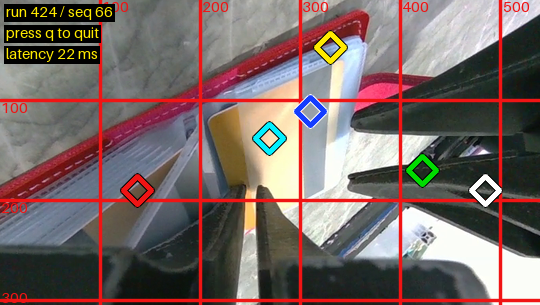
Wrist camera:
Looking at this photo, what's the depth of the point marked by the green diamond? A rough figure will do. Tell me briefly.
12 cm or so.
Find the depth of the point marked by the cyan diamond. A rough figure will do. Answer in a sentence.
The point marked by the cyan diamond sits about 13 cm away.
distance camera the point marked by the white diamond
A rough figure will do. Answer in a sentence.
The camera is 11 cm from the point marked by the white diamond.
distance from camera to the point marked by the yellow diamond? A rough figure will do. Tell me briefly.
Roughly 12 cm.
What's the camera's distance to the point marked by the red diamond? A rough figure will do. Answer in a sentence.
The camera is 10 cm from the point marked by the red diamond.
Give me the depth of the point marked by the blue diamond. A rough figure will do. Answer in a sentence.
That's 13 cm.
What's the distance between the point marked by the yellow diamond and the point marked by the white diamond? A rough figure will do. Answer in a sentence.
It's about 7 cm.
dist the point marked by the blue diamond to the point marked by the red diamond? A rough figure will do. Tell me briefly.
7 cm
